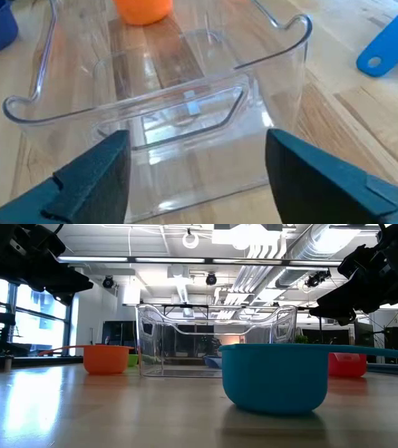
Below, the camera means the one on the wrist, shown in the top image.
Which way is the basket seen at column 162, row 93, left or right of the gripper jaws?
left
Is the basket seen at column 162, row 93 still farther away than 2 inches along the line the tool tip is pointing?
Yes
